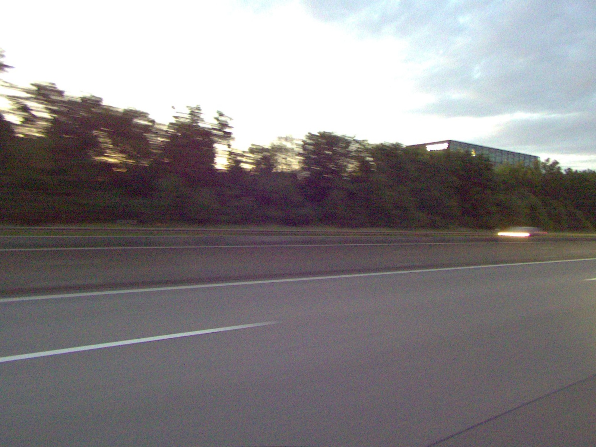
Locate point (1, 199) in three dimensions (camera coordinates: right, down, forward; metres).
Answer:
(-22.46, -1.77, 26.74)

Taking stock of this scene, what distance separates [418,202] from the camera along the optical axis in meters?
57.2

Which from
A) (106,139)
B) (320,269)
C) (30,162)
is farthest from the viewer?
(106,139)

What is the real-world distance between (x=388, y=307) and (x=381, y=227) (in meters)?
41.9

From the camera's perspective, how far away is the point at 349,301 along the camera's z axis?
7.28 meters

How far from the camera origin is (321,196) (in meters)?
48.7

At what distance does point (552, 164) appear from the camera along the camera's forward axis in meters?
78.8

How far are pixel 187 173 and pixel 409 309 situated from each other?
3225 centimetres

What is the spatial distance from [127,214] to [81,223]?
3751 mm

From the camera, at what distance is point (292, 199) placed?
135 feet

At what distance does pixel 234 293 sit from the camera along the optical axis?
7.80 metres

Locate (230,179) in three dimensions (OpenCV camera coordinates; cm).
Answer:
(-822, -509, 4400)

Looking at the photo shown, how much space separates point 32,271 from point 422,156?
62.1m

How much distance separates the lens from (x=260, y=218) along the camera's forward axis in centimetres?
3829

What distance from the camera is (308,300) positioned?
7380mm

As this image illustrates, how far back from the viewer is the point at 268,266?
1025 centimetres

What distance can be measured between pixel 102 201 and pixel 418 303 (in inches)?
1169

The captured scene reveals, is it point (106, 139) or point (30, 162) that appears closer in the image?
point (30, 162)

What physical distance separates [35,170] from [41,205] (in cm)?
278

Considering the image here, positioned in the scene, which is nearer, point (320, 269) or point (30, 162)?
point (320, 269)

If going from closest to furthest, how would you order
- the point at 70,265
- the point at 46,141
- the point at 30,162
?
1. the point at 70,265
2. the point at 30,162
3. the point at 46,141

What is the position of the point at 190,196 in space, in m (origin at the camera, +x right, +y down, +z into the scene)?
(-10.22, -2.47, 34.36)

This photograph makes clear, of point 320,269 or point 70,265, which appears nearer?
point 70,265
